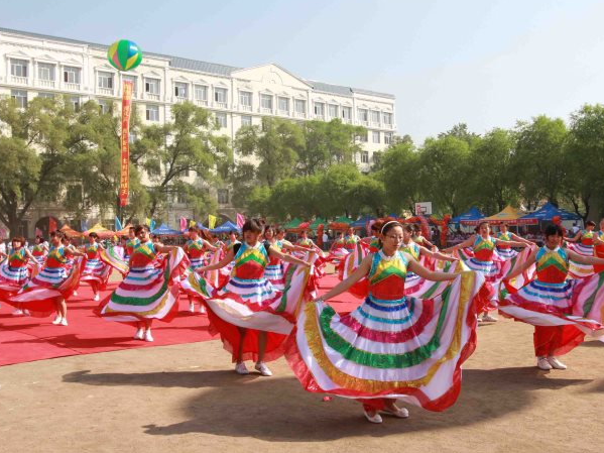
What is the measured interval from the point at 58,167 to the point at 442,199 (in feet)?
94.8

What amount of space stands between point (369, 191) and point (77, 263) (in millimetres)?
43978

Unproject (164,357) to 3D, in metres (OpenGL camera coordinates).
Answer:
(-1.86, -1.78, -9.18)

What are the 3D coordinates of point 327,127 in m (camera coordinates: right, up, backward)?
(2.76, 10.78, -73.14)

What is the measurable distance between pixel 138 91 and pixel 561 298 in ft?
203

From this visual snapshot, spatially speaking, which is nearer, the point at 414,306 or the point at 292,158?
the point at 414,306

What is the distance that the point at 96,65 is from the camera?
62.4m

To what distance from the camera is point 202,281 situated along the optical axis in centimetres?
854

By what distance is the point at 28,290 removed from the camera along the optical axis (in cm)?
1274

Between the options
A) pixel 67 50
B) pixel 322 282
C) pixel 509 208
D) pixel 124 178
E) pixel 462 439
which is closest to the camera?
pixel 462 439

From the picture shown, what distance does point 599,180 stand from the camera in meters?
36.0

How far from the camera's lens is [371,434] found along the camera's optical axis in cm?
544

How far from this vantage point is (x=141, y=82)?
65.7 m

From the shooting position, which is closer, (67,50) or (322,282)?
(322,282)

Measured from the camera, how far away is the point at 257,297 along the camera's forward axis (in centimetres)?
821

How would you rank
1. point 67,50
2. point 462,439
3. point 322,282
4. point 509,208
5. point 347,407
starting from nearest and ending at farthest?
point 462,439 → point 347,407 → point 322,282 → point 509,208 → point 67,50

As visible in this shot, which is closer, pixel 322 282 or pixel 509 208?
pixel 322 282

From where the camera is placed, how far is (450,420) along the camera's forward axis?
5.81 m

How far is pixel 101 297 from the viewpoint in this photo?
1840 cm

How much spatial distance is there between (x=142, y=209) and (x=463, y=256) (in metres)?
42.9

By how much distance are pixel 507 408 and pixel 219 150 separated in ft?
185

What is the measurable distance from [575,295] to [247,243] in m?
4.03

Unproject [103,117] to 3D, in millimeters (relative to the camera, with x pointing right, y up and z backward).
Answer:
(-15567, 8545, -53144)
